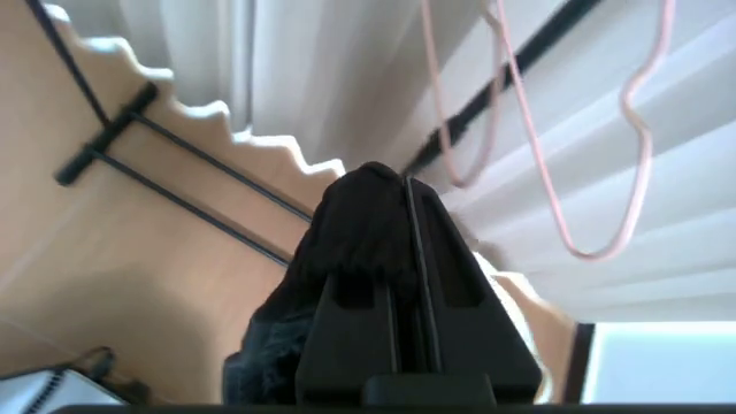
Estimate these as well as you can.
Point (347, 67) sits 0.85 metres from the camera.
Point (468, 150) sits 0.94 metres from the camera.
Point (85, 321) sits 0.98 metres from the camera.
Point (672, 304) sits 1.12 metres from the camera.
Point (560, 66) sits 0.63 metres from the camera.
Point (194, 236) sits 1.13 metres from the camera.
